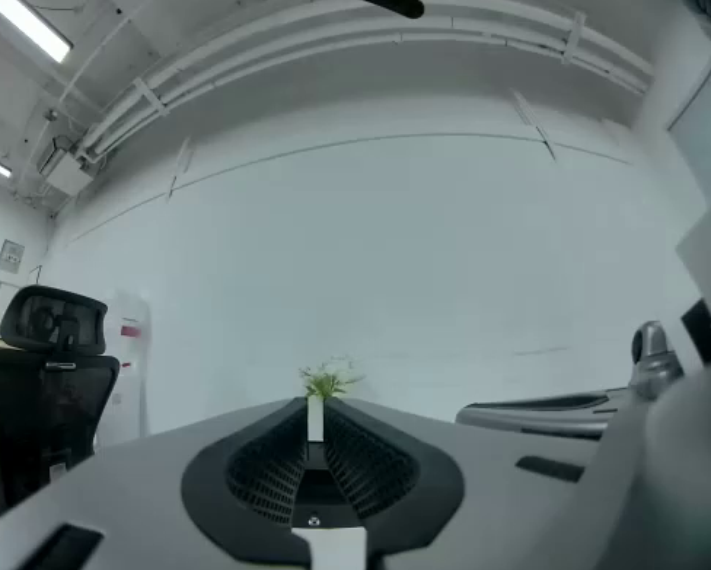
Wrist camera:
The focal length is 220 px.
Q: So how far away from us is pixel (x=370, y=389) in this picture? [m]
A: 0.724 m or so.
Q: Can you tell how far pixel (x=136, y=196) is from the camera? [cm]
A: About 125.5 cm.
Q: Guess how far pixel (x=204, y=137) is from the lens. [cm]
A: That's 128.8 cm.
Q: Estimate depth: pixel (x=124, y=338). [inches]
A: Depth: 29.6 in.
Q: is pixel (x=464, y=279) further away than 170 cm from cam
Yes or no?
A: No
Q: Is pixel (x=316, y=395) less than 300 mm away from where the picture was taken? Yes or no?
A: No
